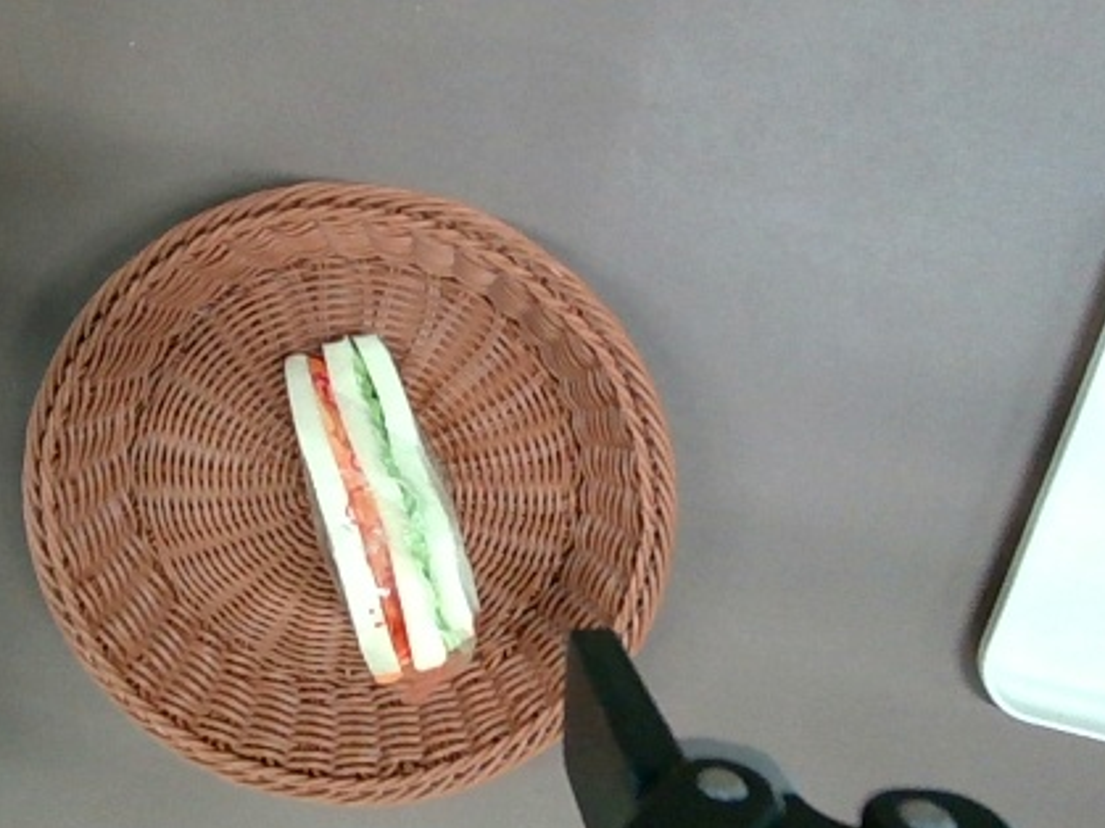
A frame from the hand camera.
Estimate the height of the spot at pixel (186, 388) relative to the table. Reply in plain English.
It's 0.6 inches up.

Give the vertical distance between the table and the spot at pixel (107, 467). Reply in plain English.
Its height is 1.0 inches.

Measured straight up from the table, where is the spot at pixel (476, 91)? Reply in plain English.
It's 0.0 inches up.

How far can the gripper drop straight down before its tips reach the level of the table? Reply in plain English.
The tips are 13.2 inches up.

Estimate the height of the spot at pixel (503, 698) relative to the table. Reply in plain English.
It's 1.4 inches up.

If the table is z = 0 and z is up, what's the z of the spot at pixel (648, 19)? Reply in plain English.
It's 0.0 inches up.

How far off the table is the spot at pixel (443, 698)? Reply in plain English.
It's 1.0 inches up.

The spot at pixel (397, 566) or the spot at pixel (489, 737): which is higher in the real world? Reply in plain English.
It's the spot at pixel (397, 566).

